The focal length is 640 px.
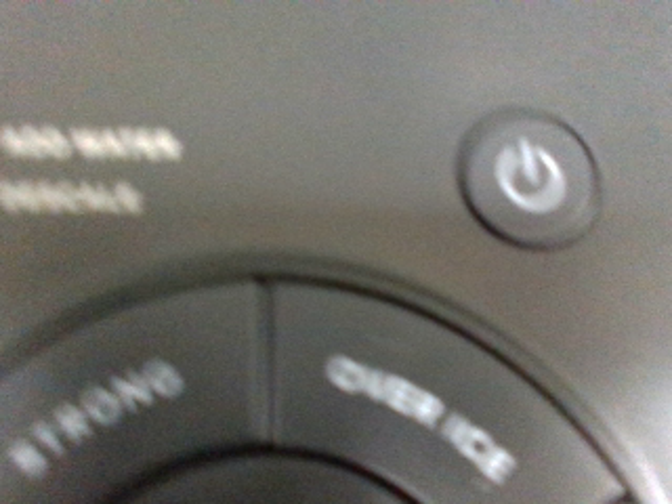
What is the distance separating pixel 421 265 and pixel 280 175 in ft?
0.048

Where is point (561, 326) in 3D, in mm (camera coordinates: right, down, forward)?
(18, 6, 55)

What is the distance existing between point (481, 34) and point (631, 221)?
2.2 cm

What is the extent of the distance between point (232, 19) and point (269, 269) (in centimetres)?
2.4

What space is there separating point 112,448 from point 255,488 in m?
0.011

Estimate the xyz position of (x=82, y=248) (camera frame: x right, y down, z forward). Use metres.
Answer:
(-0.022, 0.000, 0.054)

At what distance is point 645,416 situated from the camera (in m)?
0.053

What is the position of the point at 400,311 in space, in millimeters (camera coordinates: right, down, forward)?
(4, 5, 54)

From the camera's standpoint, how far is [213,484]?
0.050m

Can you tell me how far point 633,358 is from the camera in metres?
0.055

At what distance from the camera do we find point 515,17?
2.40 inches

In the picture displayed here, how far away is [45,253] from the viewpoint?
0.177ft

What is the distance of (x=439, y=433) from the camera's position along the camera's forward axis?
0.168ft

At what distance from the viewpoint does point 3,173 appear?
0.056 meters

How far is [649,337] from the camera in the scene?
0.181ft

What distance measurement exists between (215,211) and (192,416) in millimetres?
17

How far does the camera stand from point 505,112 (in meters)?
0.059

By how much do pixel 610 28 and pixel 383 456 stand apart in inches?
1.75
